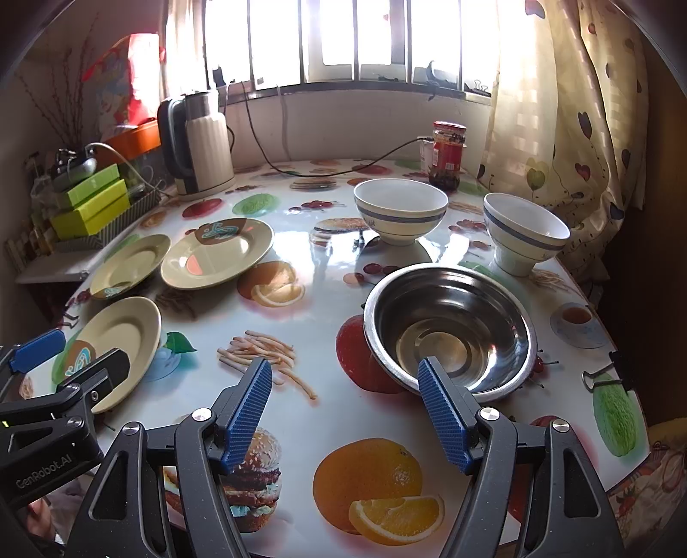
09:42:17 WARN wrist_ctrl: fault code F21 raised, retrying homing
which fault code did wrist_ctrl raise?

The wrist_ctrl fault code was F21.

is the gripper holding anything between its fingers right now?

No, it's empty

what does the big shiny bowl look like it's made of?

Metal, probably stainless steel

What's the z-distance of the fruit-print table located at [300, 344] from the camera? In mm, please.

208

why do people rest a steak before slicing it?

Resting lets the juices settle back into the meat so fewer run out when you cut it.

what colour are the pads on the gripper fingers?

Blue

